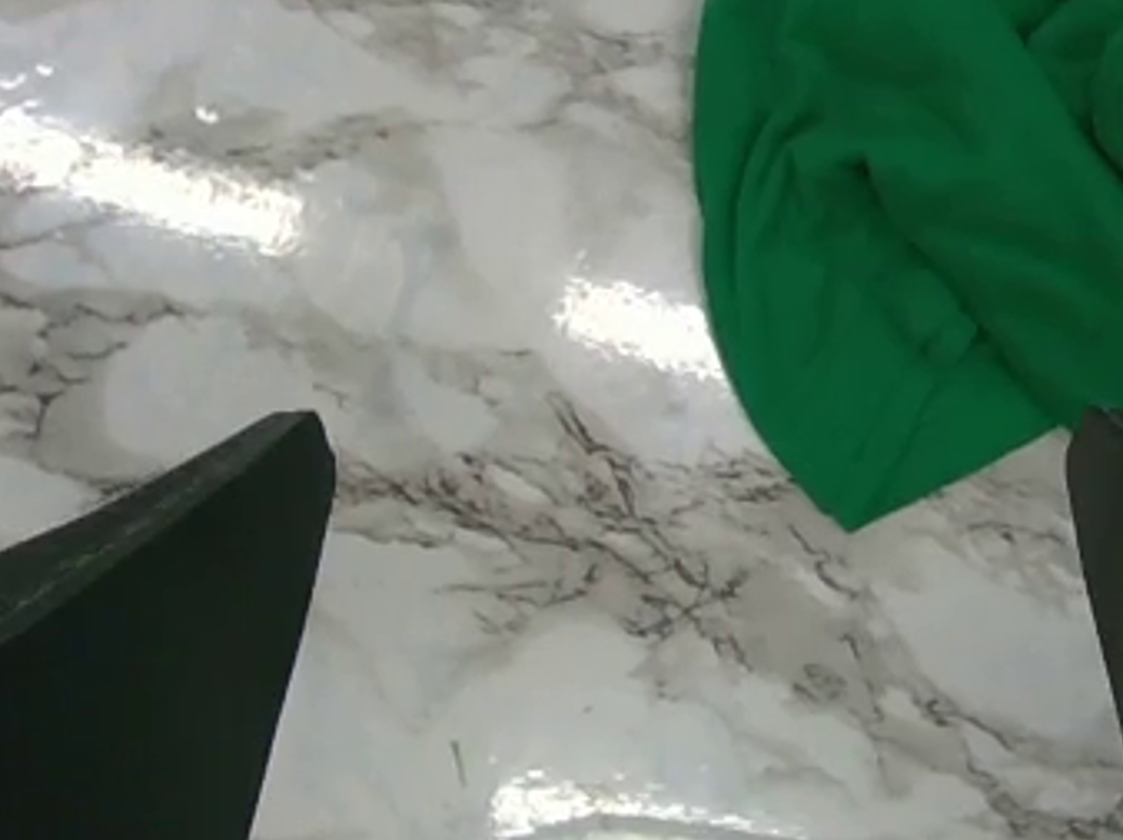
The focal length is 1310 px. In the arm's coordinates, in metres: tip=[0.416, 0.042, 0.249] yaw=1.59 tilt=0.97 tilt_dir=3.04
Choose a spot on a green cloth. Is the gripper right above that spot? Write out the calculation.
Green cloth: pixel (1111, 48)
Where the gripper would land: (581, 405)
Gap right in the picture ≈ 0.132 m
Gap up in the picture ≈ 0.091 m
Picture right, in the arm's axes = (cos(yaw), sin(yaw)) = (cos(1.59), sin(1.59)) = (-0.019, 1.000)
Picture up, in the arm's axes = (-sin(yaw), cos(yaw)) = (-1.000, -0.019)
Move = gap right × picture right + gap up × picture up = 0.132 × (-0.019, 1.000) + 0.091 × (-1.000, -0.019) = (-0.094, 0.130) m
Target = tip + move = (0.416, 0.042) + (-0.094, 0.130) = (0.322, 0.172) m
Length of the move = √((-0.094)² + 0.130²) = 0.160 m
Lined up (within 0.02 m)? 0.160 ≥ 0.02, so no
